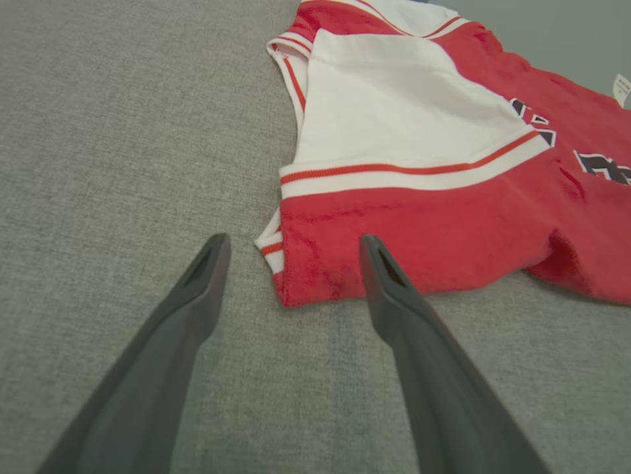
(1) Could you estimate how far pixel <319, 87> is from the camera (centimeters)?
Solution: approx. 18.1 centimetres
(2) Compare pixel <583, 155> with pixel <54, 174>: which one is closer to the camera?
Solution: pixel <54, 174>
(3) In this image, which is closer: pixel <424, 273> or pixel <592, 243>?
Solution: pixel <424, 273>
